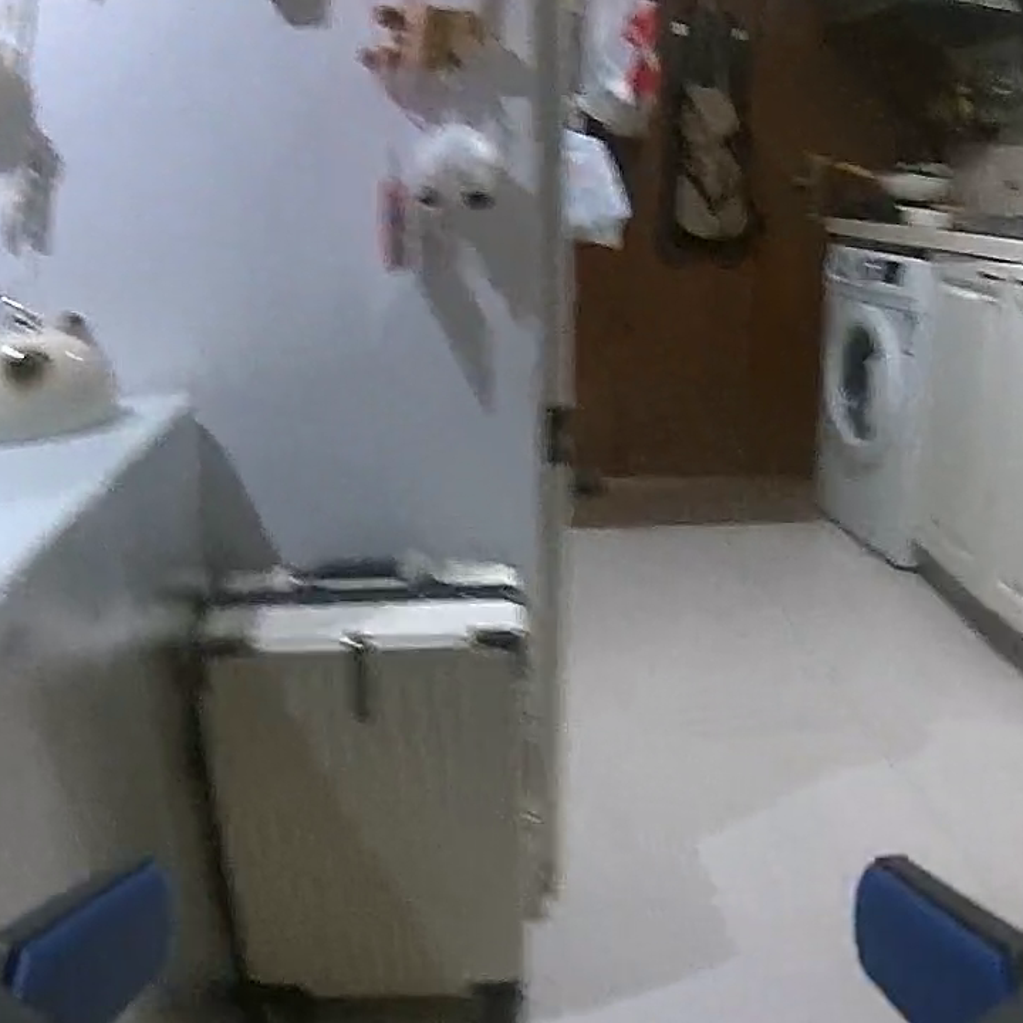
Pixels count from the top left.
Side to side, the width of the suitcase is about 0.338 meters.
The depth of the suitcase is 1.072 meters.
